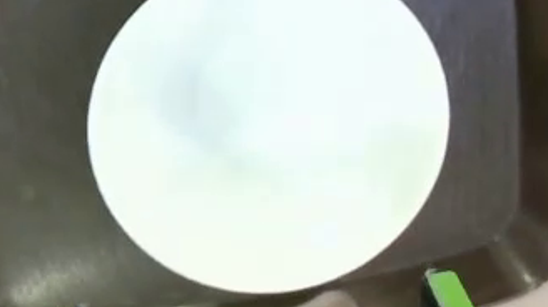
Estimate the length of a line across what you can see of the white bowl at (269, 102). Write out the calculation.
Real span ≈ 10.8 cm
Edge pixels: (89, 122), (448, 122)
Span in pixels = 448 - 89 = 359 px
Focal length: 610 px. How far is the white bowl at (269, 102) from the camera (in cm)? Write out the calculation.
Depth = focal length · real span / span in pixels = 610 · 10.8 / 359 = 18.4 cm
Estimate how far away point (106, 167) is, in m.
0.17
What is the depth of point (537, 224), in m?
0.25
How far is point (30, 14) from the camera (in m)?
0.22
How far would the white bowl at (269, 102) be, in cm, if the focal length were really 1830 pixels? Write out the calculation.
Depth = focal length · real span / span in pixels = 1830 · 10.8 / 359 = 55.1 cm
